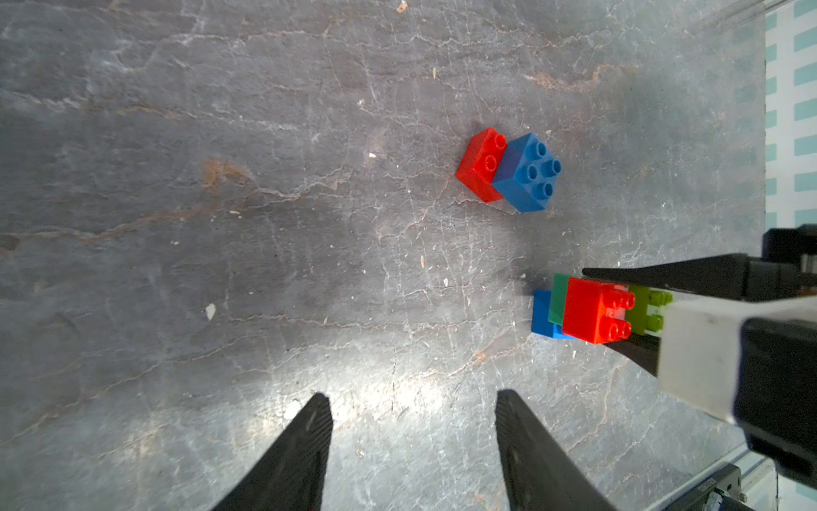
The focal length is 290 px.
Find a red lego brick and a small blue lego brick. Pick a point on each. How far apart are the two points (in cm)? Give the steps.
Red lego brick: at (486, 147), depth ≈ 17.8 cm
Small blue lego brick: at (529, 171), depth ≈ 16.3 cm
Gap across the image ≈ 2.7 cm
Depth gap = 17.8 - 16.3 = 1.5 cm
Straight-line distance = √(gap across the image² + depth gap²) = √(2.7² + 1.5²) = 3.1 cm
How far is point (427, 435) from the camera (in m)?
0.18
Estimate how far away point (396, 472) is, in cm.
16.7
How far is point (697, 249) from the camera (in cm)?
36.3
